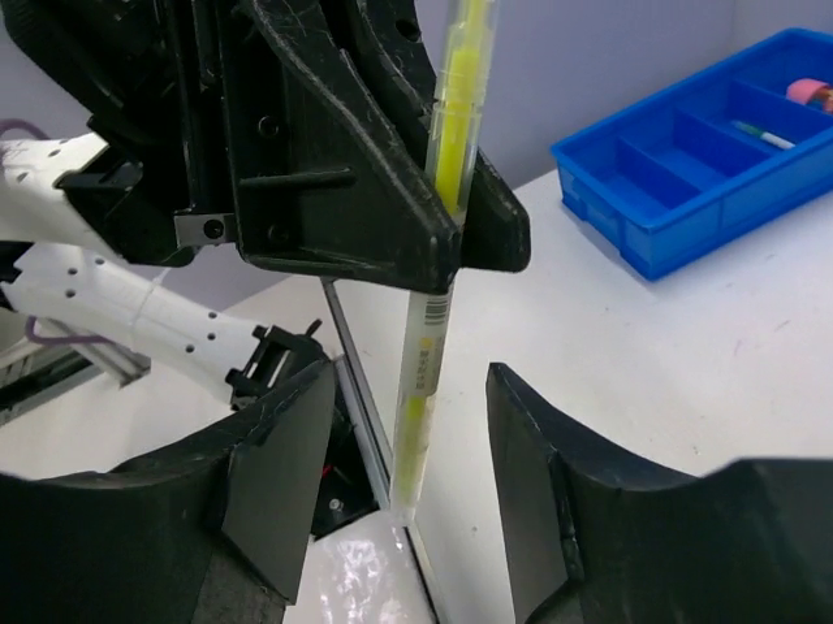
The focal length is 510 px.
lateral gap from the gripper to the yellow pen near (449, 174) - Right 1.0 cm
forward reach from the gripper tips to the yellow pen near (449, 174) - 0.8 cm
